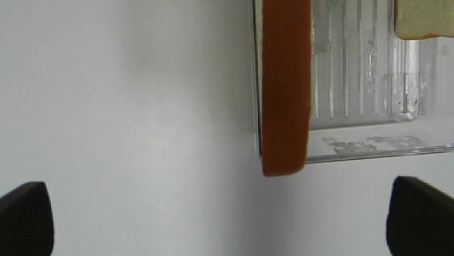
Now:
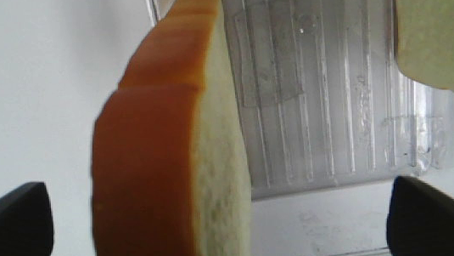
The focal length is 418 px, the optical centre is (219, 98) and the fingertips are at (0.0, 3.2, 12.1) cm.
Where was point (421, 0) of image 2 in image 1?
out of view
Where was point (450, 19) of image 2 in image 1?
out of view
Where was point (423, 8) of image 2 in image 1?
out of view
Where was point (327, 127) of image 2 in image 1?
[345, 77]
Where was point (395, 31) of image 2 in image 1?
[394, 8]
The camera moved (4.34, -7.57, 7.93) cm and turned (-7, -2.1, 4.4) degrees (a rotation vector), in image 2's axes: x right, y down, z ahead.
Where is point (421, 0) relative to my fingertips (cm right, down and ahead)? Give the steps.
Match in image 1: out of view, so can't triangulate
Depth by eye ≈ 16.1 cm
Right of the camera = (x - centre x) · depth / focal length = (421 - 219) · 16.1 / 418 = 7.8 cm
Down from the camera = (y - centre y) · depth / focal length = (0 - 98) · 16.1 / 418 = -3.8 cm
From the fingertips = (right, down, depth) - fingertips = (7.8, -3.8, 16.1) - (0.0, 3.2, 12.1) = (7.8, -7.0, 4.0) cm
Between the fingers? no
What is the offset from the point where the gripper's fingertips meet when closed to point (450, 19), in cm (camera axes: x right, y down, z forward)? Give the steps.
Match in image 1: out of view, so can't triangulate
Depth by eye ≈ 14.4 cm
Right of the camera ≈ 7.8 cm
Down from the camera ≈ -2.7 cm
From the fingertips = (right, down, depth) - fingertips = (7.8, -2.7, 14.4) - (0.0, 3.2, 12.1) = (7.8, -5.9, 2.3) cm
Between the fingers? no
